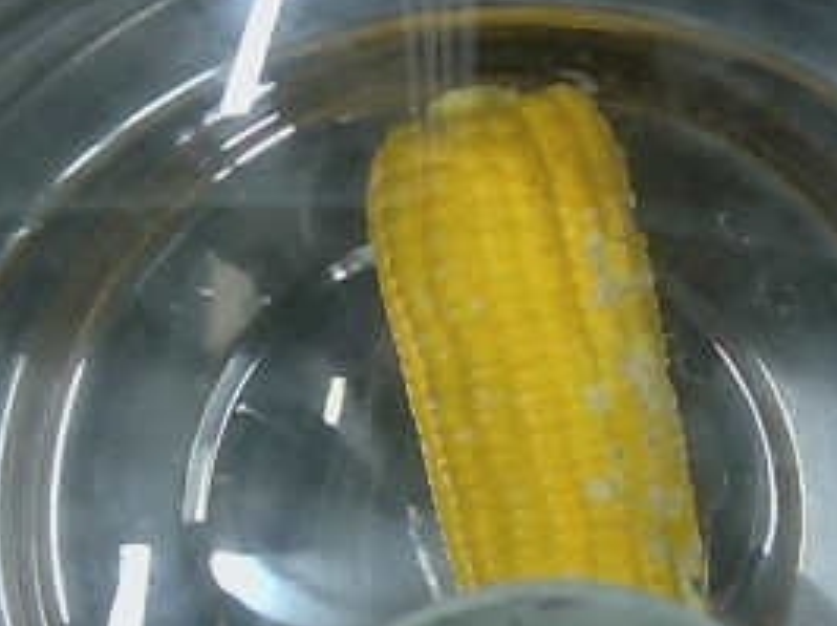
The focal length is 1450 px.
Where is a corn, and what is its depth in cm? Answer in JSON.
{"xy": [514, 256], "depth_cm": 25.5}
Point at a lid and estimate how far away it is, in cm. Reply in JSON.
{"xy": [23, 476], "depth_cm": 26.2}
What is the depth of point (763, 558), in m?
0.306
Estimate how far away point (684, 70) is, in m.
0.245
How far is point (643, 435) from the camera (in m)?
0.264
